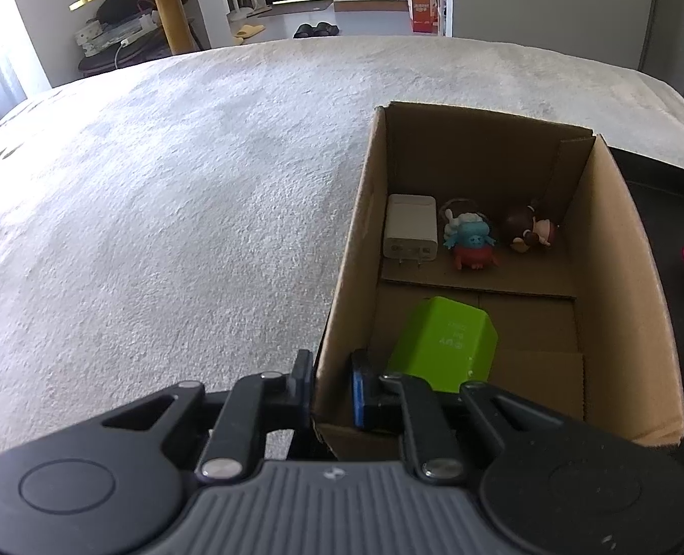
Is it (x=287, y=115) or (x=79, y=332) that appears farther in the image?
(x=287, y=115)

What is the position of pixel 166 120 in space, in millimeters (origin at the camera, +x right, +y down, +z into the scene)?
(-240, -215, 443)

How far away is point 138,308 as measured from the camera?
0.251m

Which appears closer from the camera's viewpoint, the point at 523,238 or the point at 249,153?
the point at 523,238

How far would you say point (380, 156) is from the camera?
19.0 centimetres

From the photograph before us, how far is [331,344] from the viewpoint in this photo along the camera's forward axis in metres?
0.118

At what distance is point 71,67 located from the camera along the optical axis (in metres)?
1.022

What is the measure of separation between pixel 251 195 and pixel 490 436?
28.3cm

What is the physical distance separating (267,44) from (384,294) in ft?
1.959

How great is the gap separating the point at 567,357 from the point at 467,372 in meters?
0.083

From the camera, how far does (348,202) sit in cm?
28.9

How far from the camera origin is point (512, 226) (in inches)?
8.52

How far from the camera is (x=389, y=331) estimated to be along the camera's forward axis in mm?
202

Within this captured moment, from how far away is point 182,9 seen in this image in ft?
2.471

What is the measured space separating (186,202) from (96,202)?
0.133 metres

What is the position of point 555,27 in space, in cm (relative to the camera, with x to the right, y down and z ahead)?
(82.3, -94.2, 101.8)

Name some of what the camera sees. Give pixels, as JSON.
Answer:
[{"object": "cardboard box", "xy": [342, 285]}]

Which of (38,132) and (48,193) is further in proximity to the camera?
(38,132)
